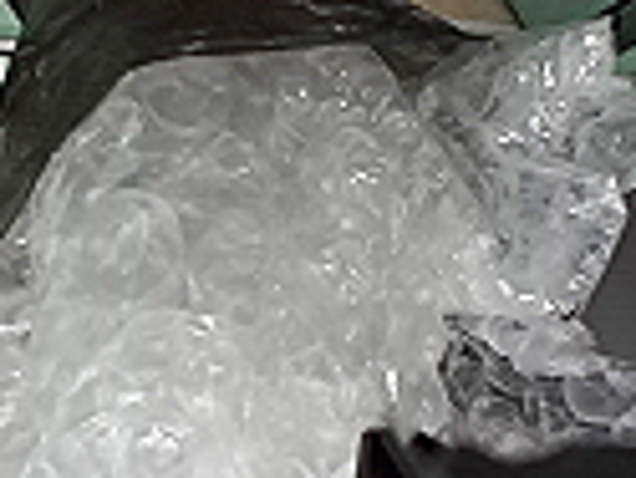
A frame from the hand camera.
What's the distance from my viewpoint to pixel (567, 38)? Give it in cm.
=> About 17.6cm from the camera.
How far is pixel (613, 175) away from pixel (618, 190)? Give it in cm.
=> Roughly 0.6cm in a straight line.
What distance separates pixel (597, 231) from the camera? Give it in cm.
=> Approximately 18.5cm.
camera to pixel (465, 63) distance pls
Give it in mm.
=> I'd say 191mm.
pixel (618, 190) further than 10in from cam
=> no
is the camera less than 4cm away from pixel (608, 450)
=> no
